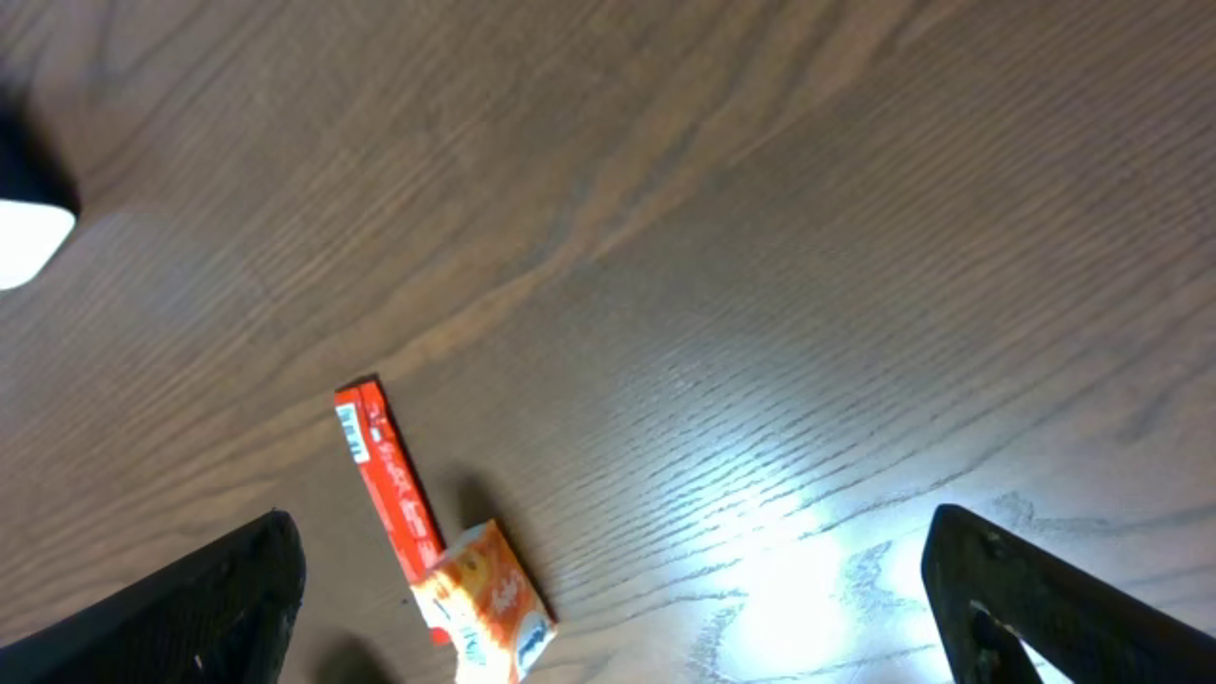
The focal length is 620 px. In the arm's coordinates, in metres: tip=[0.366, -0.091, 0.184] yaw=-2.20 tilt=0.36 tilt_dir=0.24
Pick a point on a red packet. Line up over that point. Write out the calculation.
Red packet: at (373, 439)
Going straight down, the gripper lands at: (724, 336)
Gap right in the picture ≈ -0.186 m
Gap up in the picture ≈ -0.069 m
Picture right, in the arm's axes = (cos(yaw), sin(yaw)) = (cos(-2.20), sin(-2.20)) = (-0.589, -0.808)
Picture up, in the arm's axes = (-sin(yaw), cos(yaw)) = (0.808, -0.589)
Move = gap right * picture right + gap up * picture up = -0.186 * (-0.589, -0.808) + (-0.069) * (0.808, -0.589) = (0.054, 0.191) m
Target = tip + move = (0.366, -0.091) + (0.054, 0.191) = (0.420, 0.100) m
Distance to move = sqrt(0.054^2 + 0.191^2) = 0.198 m
Lined up to begin with (within 0.02 m)? 0.198 >= 0.02, so no
